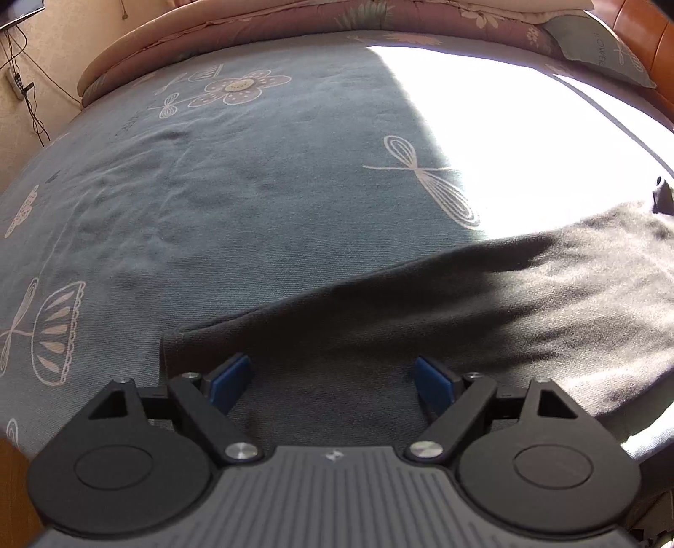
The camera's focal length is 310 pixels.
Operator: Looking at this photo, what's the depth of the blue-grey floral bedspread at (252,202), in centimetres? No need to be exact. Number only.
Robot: 23
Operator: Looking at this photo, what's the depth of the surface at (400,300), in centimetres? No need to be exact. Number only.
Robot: 17
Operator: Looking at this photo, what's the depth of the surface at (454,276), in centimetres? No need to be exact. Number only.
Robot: 17
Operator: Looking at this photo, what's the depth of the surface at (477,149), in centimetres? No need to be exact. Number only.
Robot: 26
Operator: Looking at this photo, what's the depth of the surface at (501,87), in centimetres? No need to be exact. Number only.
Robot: 36
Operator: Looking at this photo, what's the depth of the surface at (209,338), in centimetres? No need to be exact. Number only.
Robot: 16
